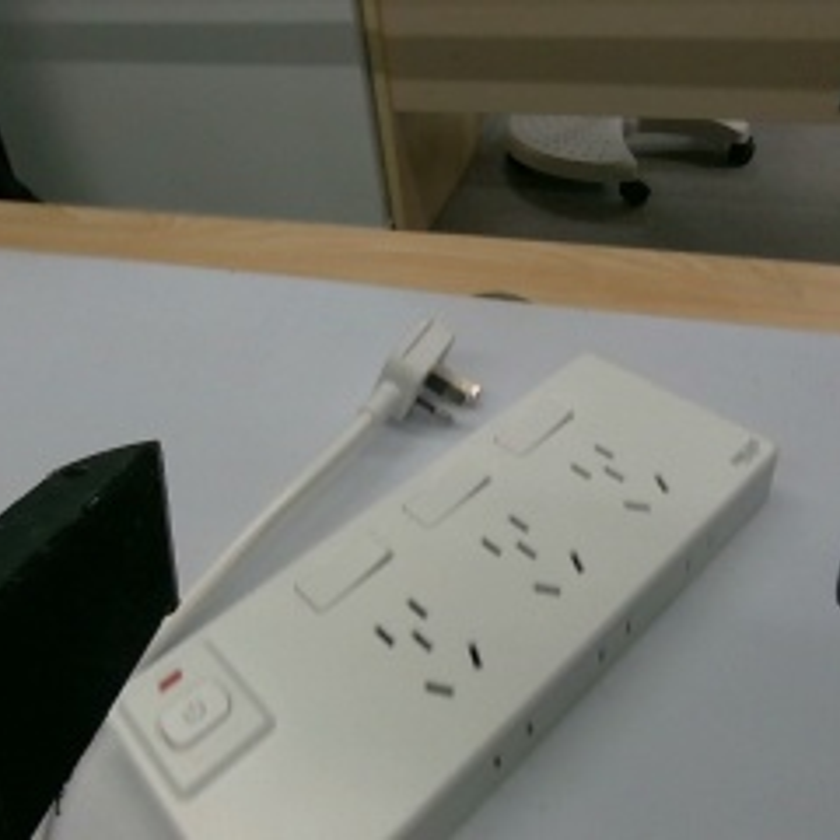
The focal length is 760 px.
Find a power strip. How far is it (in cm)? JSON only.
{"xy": [351, 705], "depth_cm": 20.2}
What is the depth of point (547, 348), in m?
0.353
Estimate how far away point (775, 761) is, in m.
0.205
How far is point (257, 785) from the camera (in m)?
0.188
